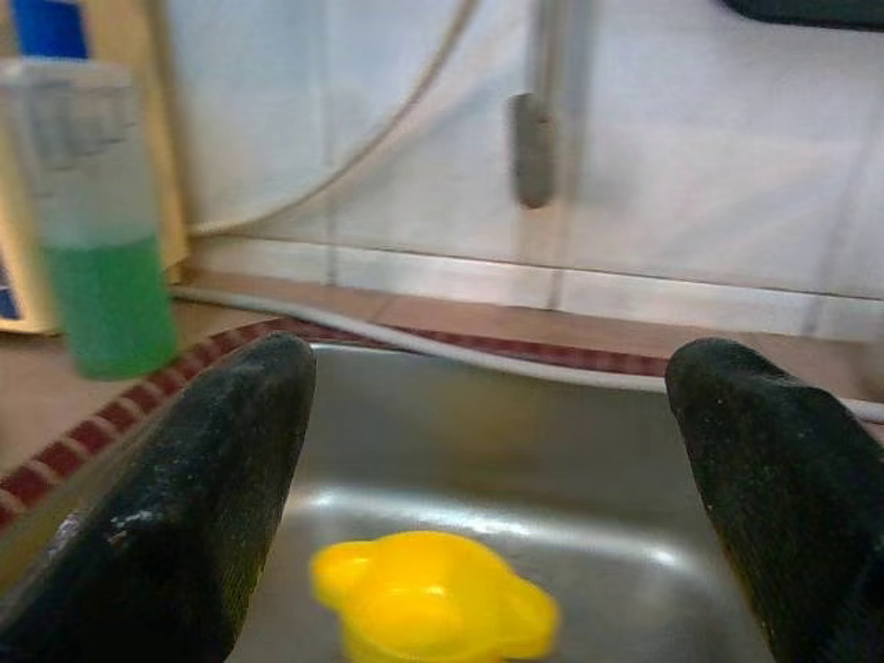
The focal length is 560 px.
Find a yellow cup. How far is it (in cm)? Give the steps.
Position in the image: (434, 601)
Endpoints: (315, 596), (551, 596)
Size in pixels = 551 − 315 = 236 px
Physical size ≈ 13.7 cm
Distance from the camera = focal length × physical size / size in pixels = 560 × 13.7 / 236 = 32.5 cm
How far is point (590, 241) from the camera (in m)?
0.429
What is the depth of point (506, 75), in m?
0.391
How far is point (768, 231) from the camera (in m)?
0.405
